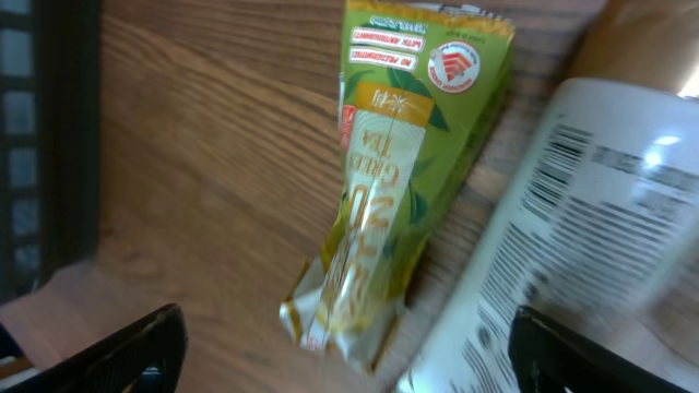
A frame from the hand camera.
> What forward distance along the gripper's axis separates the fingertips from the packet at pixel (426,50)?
Around 3.9 cm.
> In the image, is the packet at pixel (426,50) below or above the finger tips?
Above.
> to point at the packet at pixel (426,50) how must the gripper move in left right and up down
2.3 cm right and 6.7 cm up.
